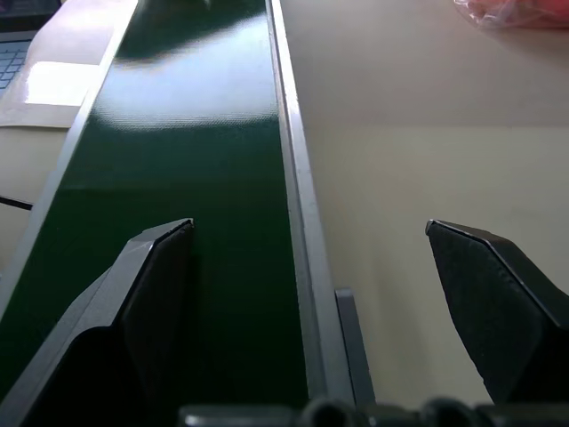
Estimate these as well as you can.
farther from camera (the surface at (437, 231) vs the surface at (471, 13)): The surface at (471, 13).
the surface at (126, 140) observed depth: 0.132 m.
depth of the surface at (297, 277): 0.098 m.
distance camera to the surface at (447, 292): 0.091 m.
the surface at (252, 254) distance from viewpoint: 0.103 m.
